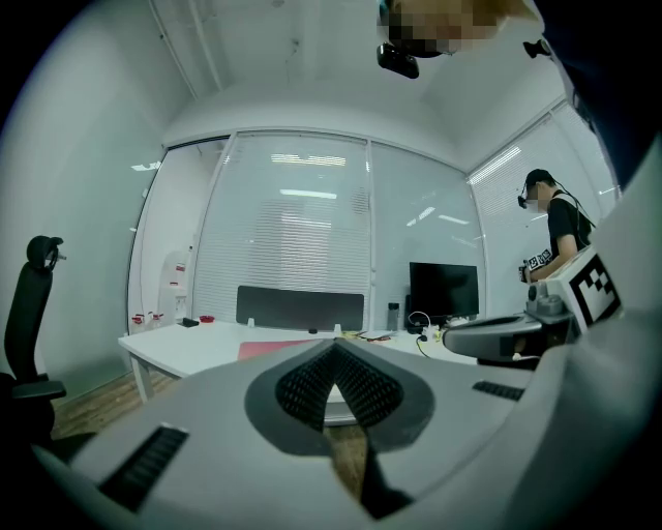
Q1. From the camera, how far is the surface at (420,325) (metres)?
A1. 1.006 metres

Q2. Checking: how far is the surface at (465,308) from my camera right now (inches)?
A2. 35.6 inches

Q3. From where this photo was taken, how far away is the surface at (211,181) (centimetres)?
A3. 99.9 centimetres

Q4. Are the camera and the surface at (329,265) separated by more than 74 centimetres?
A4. Yep

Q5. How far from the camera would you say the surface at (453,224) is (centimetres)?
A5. 121.6 centimetres

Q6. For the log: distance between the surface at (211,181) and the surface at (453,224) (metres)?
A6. 2.143 metres

